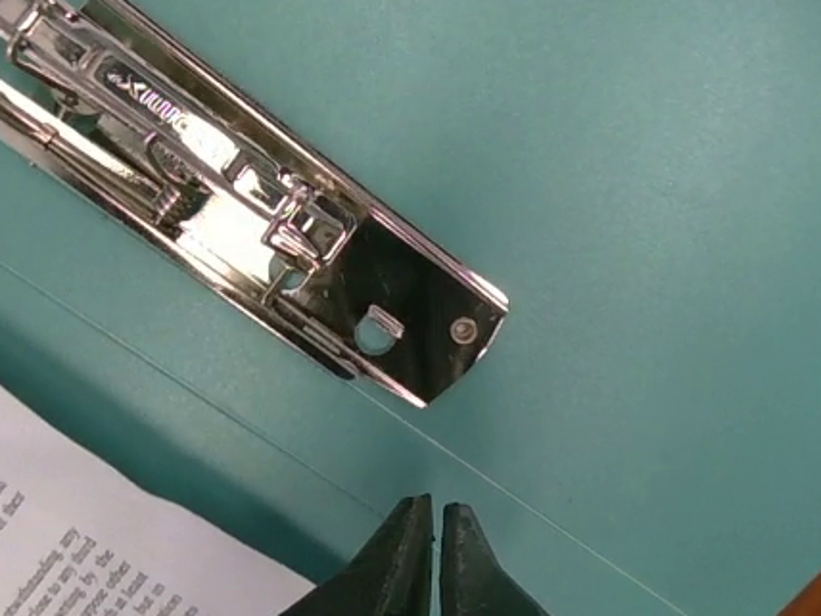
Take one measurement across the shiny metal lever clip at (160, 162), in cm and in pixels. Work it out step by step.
Physical size: about 3.3 cm
Edge pixels: (119, 216), (225, 79)
Apparent size = sqrt((225 - 119)^2 + (216 - 79)^2) = 173 px
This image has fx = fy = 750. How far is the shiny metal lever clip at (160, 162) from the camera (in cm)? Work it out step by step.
Distance from the camera = focal length * physical size / apparent size = 750 * 3.3 / 173 = 14.3 cm
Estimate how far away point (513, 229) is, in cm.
15.7
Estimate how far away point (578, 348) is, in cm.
16.5
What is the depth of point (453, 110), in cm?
14.9
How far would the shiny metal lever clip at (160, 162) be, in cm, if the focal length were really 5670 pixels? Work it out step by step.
Distance from the camera = focal length * physical size / apparent size = 5670 * 3.3 / 173 = 108.2 cm
